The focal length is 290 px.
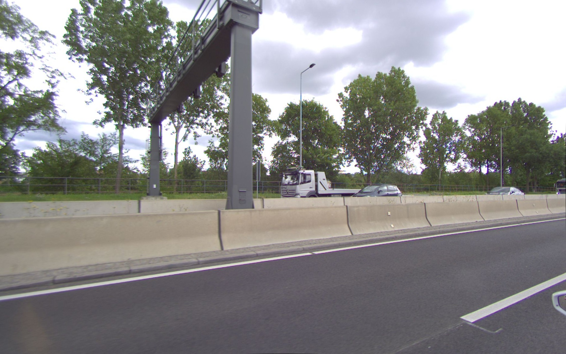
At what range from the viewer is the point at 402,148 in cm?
4590

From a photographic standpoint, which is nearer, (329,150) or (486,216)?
(486,216)

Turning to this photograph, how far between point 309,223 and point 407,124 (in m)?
41.7

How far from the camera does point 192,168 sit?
1157 inches

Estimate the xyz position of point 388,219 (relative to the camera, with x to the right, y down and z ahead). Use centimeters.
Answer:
(302, 112, 853)

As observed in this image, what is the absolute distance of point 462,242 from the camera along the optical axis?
22.9 feet

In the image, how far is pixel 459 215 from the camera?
10578mm

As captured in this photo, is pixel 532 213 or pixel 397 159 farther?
pixel 397 159

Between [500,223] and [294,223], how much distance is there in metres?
8.39

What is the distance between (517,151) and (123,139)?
2571 inches

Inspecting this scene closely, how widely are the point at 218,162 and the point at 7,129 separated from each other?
63.4 feet

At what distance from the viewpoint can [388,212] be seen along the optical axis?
861 centimetres

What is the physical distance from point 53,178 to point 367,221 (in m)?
26.9

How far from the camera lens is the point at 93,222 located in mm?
4748

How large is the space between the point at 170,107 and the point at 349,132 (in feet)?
99.4

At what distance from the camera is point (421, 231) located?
8.29 metres

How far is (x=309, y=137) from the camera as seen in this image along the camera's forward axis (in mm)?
35411

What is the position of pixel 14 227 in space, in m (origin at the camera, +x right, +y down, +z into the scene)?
(-3.93, 0.67, 4.21)

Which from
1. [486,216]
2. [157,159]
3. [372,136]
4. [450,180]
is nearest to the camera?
[486,216]

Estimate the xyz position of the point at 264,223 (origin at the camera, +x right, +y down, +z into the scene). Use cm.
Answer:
(-46, 93, 639)

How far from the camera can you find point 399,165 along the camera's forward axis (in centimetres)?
5399

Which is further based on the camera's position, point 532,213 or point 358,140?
point 358,140

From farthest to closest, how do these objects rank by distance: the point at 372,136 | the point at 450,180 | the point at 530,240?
the point at 450,180
the point at 372,136
the point at 530,240
